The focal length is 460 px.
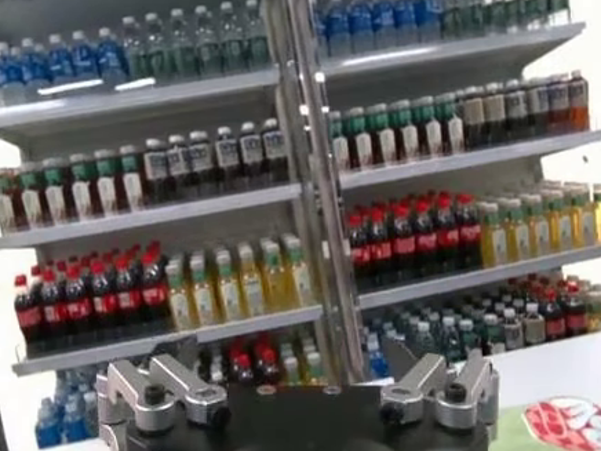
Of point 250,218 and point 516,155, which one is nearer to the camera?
point 516,155

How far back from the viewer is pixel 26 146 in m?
1.499

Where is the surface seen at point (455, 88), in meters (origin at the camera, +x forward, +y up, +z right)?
(1.758, 0.508, 0.574)

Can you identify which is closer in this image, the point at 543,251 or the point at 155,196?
the point at 155,196

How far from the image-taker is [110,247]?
1.548 m

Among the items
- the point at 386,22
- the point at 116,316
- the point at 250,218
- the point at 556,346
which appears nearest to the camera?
the point at 556,346

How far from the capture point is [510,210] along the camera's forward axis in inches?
57.25

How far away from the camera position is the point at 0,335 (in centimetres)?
166.2

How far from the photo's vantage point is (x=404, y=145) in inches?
55.65

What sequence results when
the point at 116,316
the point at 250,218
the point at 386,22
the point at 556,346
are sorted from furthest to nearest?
the point at 250,218 → the point at 386,22 → the point at 116,316 → the point at 556,346

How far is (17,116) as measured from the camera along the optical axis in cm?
121.5

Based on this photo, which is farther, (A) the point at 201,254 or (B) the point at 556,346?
(A) the point at 201,254

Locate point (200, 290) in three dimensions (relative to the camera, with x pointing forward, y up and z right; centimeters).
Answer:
(129.2, -18.7, -29.0)

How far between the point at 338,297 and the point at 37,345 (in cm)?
86.5

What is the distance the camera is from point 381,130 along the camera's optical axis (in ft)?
4.600

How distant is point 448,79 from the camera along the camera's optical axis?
1.714m

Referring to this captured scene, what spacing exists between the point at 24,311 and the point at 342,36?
4.041 ft

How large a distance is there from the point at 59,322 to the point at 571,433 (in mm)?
1229

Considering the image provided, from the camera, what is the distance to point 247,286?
131.3cm

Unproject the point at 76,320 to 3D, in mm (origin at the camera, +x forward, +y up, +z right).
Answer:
(1234, -270, -637)

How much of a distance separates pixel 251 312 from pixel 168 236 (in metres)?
0.464

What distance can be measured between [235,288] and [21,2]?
1079mm

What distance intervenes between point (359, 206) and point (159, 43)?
2.722 ft
